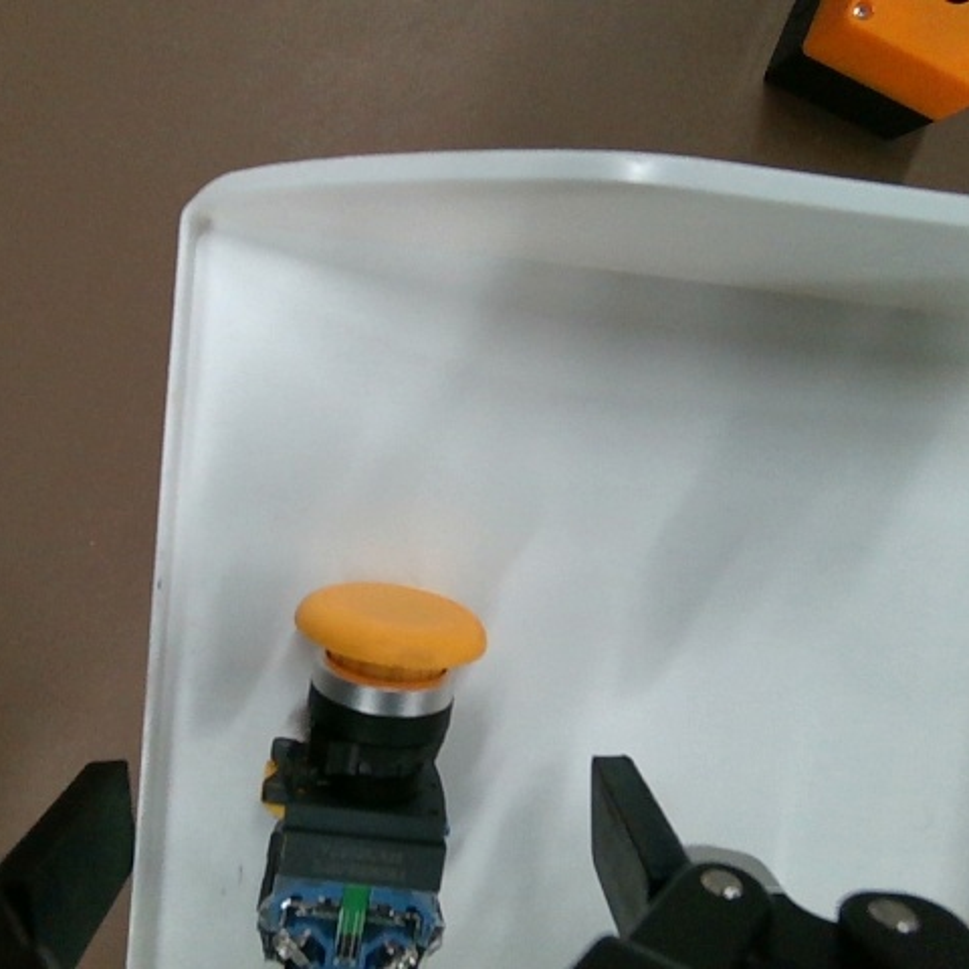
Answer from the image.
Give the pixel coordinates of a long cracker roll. I can't see the long cracker roll here.
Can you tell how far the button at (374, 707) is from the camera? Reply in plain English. The button at (374, 707) appears at a camera distance of 6 inches.
